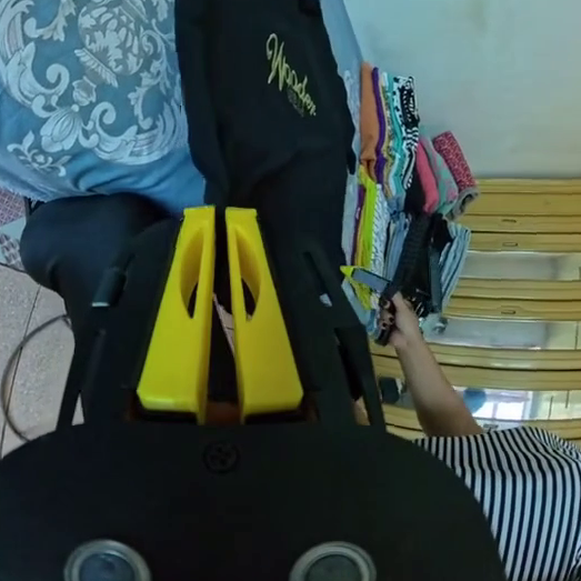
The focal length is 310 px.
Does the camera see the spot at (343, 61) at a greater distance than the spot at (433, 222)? Nope.
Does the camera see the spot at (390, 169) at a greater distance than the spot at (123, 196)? Yep.
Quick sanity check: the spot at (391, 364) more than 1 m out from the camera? Yep.
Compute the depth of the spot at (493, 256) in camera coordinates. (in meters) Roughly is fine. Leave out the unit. 2.3
